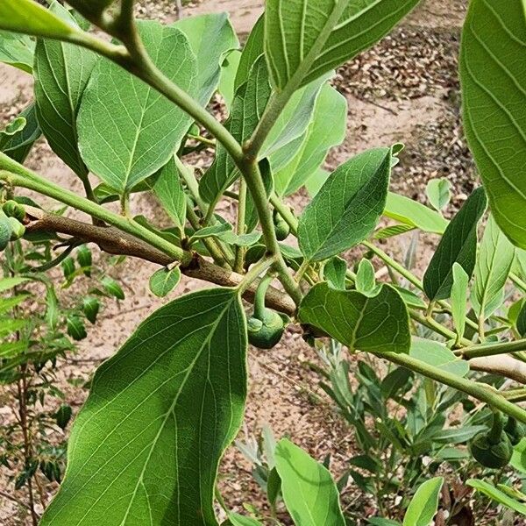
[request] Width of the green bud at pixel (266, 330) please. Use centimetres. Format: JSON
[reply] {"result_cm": 1.5}
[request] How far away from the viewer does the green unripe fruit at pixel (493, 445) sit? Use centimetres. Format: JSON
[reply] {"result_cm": 55.2}
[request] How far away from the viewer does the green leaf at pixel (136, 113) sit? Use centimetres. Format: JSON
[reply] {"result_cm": 50.4}
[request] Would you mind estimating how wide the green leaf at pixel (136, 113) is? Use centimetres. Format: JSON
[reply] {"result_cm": 4.8}
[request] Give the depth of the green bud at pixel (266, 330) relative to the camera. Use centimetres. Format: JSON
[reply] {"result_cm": 46.5}
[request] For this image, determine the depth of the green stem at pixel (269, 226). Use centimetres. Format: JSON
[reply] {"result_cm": 44.1}
